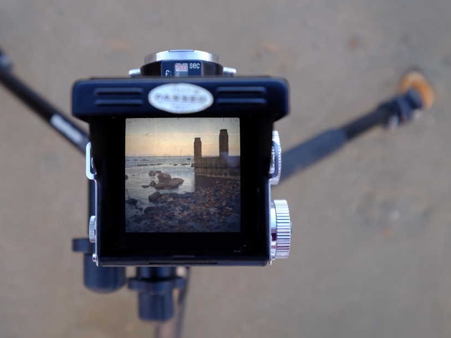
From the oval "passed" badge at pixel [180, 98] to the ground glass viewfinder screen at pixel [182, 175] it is 1.9 inches.
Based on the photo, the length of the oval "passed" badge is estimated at 1.1 inches.
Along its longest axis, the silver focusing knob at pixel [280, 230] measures 1.2 inches.
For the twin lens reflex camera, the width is 4.3 inches.
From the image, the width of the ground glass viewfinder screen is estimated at 2.3 inches.
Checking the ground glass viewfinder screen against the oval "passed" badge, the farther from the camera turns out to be the ground glass viewfinder screen.
